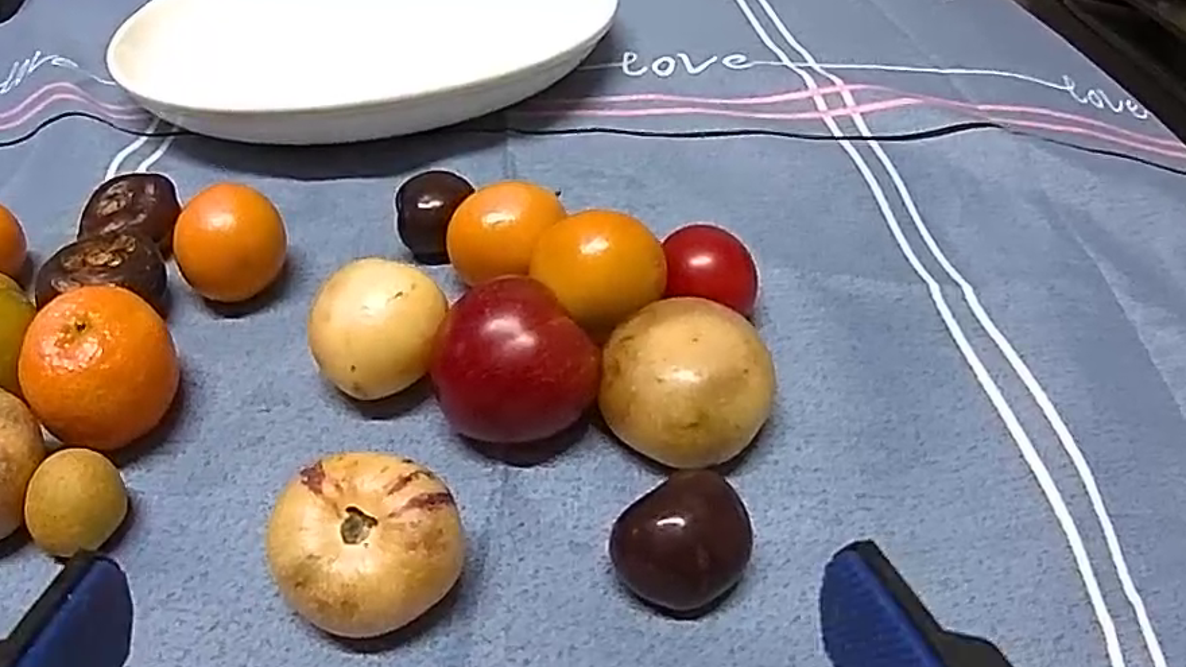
camera frame: the location of the dark purple fruit at (681, 547) relative to the white oval plate at (382, 31), as left/right, up/down, forward/back distances? A rough figure will do.
Answer:
9 cm right, then 20 cm down, then 26 cm back
Please say whether the dark purple fruit at (681, 547) is too wide for gripper fingers that open to 1.5 cm. Yes or no?
Answer:
yes
